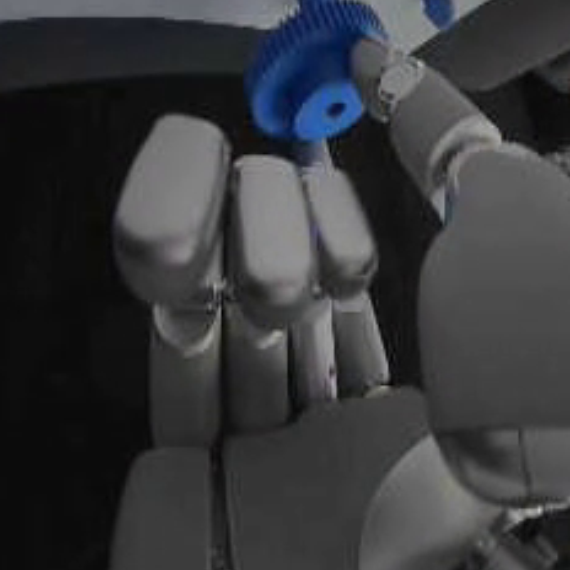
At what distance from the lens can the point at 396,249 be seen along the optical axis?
896mm

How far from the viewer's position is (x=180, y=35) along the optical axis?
0.166m

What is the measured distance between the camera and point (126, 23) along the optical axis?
0.142 m

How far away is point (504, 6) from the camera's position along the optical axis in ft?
0.682

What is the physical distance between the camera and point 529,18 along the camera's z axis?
238 mm

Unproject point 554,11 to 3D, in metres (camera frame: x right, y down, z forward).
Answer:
(0.287, -0.241, 0.224)

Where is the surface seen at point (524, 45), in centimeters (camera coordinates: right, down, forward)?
(31.8, -26.1, 31.6)

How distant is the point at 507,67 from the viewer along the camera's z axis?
0.401 meters

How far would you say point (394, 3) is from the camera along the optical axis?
0.176 m

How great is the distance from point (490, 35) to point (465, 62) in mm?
72

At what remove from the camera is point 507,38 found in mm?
282
